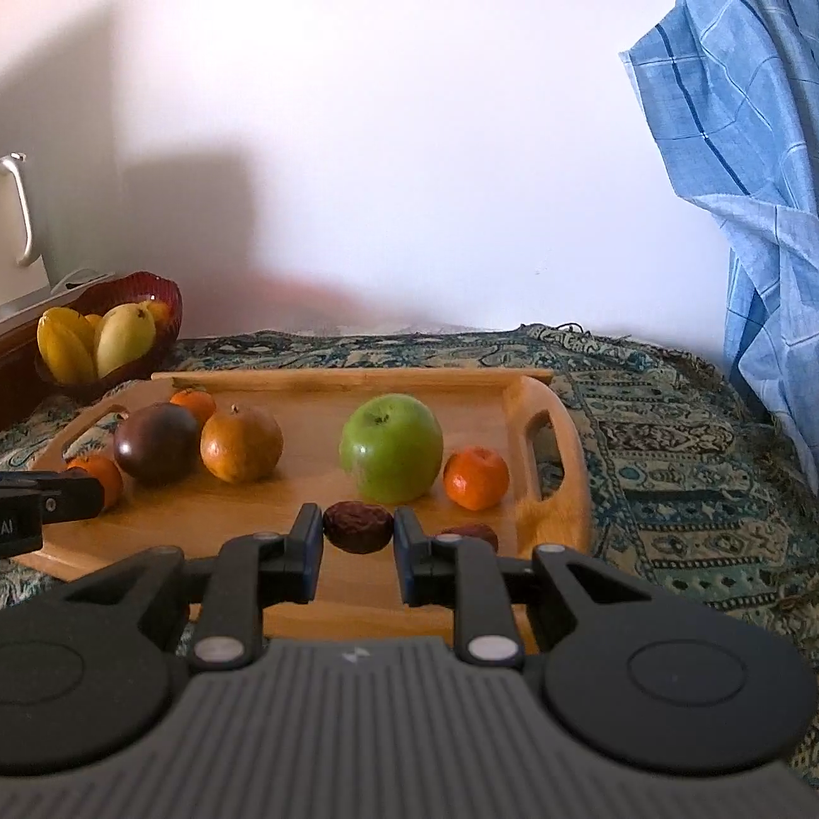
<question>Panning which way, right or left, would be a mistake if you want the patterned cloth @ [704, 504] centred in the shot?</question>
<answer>left</answer>
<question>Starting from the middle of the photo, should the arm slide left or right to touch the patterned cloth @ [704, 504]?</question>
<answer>right</answer>
